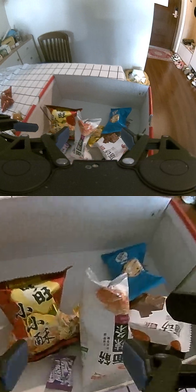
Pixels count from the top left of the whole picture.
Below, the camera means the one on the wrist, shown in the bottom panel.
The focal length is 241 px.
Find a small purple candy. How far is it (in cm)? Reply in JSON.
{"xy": [60, 370], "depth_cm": 25.1}
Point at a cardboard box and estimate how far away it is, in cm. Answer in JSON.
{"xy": [65, 224], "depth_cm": 30.3}
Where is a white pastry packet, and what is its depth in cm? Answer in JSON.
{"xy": [105, 330], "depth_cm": 23.4}
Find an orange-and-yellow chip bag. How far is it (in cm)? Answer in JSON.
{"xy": [35, 310], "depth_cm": 22.6}
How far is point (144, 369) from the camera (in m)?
0.093
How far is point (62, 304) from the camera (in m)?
0.308
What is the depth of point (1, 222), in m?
0.268
